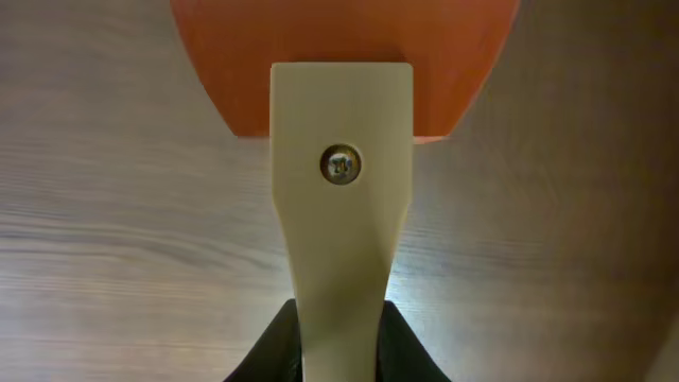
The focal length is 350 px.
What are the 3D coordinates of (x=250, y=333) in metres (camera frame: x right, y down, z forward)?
(-0.067, 0.112, 0.267)

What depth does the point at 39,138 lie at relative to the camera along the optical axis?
0.673 feet

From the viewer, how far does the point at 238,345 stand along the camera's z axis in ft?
0.88

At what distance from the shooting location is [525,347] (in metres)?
0.31

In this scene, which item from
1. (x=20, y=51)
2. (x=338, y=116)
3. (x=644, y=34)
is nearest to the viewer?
(x=338, y=116)

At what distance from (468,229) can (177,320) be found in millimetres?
229

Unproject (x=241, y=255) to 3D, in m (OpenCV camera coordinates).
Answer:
(-0.068, 0.047, 0.245)

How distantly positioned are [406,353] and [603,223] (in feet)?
0.96

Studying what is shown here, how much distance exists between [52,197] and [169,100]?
0.10 meters

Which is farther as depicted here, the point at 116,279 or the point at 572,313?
the point at 572,313

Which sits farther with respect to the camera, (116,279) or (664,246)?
(664,246)

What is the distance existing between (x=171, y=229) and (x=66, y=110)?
93 mm

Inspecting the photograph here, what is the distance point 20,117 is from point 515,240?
343 millimetres

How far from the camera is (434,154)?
0.24m

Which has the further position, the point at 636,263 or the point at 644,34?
the point at 636,263

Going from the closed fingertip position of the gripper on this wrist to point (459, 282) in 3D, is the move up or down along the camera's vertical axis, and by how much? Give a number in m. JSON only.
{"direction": "down", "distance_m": 0.040}

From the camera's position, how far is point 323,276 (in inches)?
3.06

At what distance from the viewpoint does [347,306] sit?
0.259ft

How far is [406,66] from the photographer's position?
0.07 m

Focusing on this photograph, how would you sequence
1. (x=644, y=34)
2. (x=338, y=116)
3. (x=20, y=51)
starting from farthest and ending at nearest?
1. (x=644, y=34)
2. (x=20, y=51)
3. (x=338, y=116)

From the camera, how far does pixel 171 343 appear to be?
261mm

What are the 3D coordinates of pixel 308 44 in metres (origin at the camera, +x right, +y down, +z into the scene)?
(-0.006, -0.031, 0.072)

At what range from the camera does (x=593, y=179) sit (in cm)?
26.1

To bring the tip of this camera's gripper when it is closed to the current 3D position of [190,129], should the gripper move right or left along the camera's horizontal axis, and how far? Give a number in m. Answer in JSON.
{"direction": "left", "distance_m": 0.091}

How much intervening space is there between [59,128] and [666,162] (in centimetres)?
42.6

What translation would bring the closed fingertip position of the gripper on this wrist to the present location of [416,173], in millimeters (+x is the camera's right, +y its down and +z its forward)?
(56, -46, 147)

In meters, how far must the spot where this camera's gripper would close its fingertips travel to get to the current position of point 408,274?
0.18
